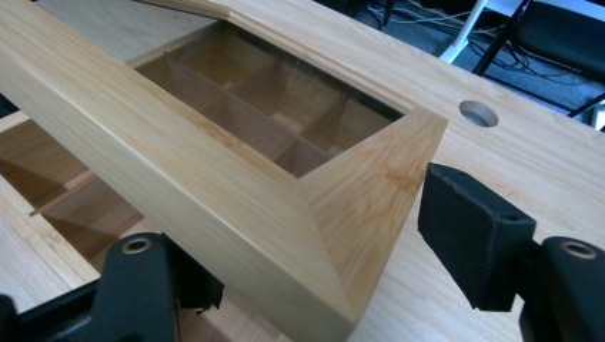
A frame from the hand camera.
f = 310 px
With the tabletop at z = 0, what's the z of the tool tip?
14.0 centimeters.
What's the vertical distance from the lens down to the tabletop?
23.2 centimeters.
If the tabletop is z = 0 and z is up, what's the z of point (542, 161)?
0.0 centimeters.
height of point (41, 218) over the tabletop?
7.3 centimeters.
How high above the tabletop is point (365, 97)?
7.3 centimeters.
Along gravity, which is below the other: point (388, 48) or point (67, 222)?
Point (388, 48).
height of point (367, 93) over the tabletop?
7.7 centimeters.
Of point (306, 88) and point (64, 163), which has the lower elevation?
Point (64, 163).
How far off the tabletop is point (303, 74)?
6.5 centimeters.
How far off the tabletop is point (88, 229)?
3.8 centimeters.
